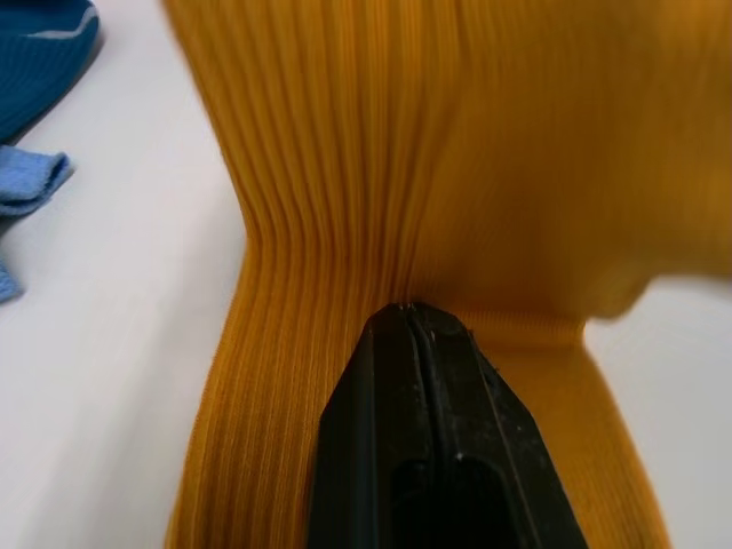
How far do you reckon the point at (143, 524) is from the point at (80, 351)? Answer in cm. Reply in plain English.
My estimate is 4.7cm.
Which has the larger distance to the camera, the point at (351, 396) or the point at (80, 351)? Reply in plain English.
The point at (80, 351) is the farther one.
the point at (470, 122) or the point at (176, 414) nearer to camera
Reply in plain English.
The point at (470, 122), I think.
quick q: the point at (336, 259) under 20cm from the cam? Yes or no?
yes
Tell me if the point at (629, 296) is beyond 20cm from the camera. Yes or no?
no
